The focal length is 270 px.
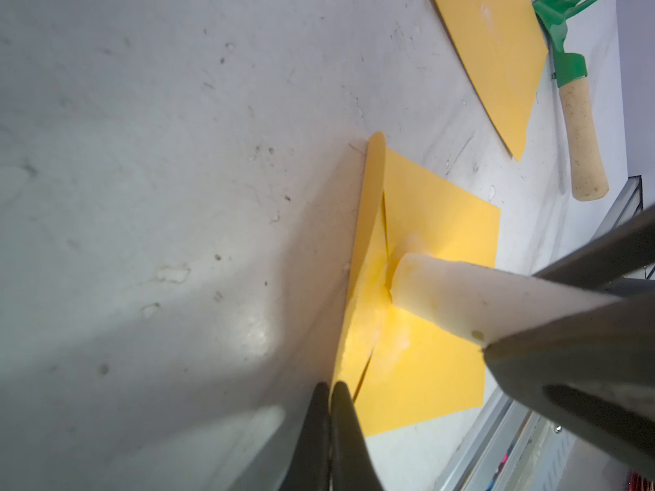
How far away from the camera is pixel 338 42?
10.0 cm

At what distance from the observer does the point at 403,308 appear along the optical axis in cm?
11.4

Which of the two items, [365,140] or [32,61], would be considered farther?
[365,140]

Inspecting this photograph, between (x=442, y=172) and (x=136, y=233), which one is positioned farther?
(x=442, y=172)

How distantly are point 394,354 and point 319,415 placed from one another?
0.168ft

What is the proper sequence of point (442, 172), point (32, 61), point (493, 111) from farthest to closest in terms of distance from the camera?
point (493, 111), point (442, 172), point (32, 61)

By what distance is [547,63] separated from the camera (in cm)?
21.5

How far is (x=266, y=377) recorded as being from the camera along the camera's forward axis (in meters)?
0.09

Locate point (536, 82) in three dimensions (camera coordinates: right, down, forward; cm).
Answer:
(15.7, -11.4, 20.1)

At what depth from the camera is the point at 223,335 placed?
8.1 centimetres

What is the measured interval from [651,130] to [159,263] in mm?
634

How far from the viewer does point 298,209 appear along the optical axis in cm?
9.2

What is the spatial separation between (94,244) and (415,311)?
10.0cm

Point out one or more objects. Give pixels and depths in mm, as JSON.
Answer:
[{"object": "wooden handle", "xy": [582, 140], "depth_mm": 214}, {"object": "glue stick", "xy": [437, 293], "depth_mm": 97}]

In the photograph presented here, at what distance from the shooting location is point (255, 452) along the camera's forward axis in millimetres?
87

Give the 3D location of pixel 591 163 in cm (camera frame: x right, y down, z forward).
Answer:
(20.9, -6.1, 21.3)

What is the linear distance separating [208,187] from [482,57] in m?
0.17

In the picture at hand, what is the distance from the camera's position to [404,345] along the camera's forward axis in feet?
0.40
